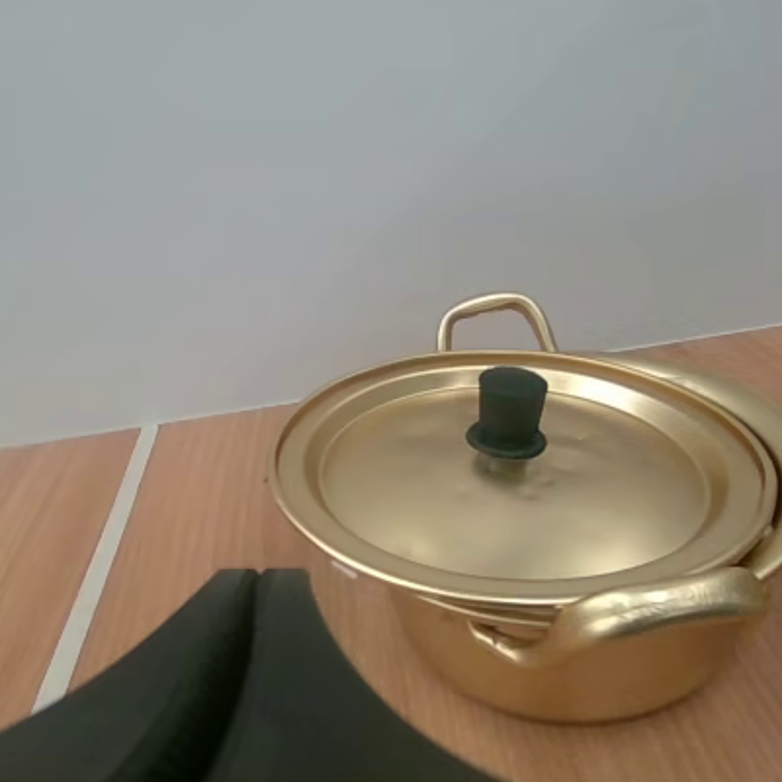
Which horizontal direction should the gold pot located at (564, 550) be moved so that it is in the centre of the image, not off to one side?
Left
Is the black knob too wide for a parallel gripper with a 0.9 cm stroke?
Yes
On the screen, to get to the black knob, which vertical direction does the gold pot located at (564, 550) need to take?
Up
